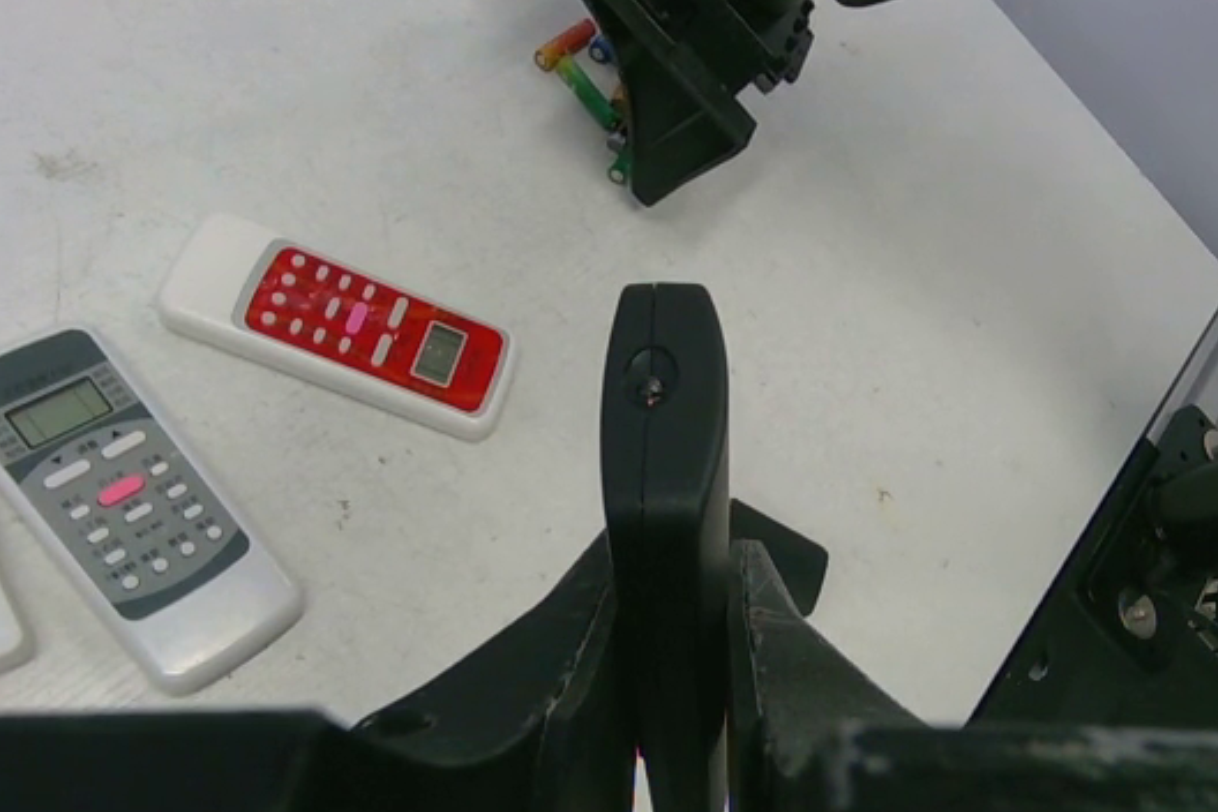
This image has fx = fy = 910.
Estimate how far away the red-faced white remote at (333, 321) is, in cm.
34.1
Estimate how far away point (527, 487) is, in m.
0.389
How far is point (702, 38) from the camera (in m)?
0.378
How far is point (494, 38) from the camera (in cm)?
46.7
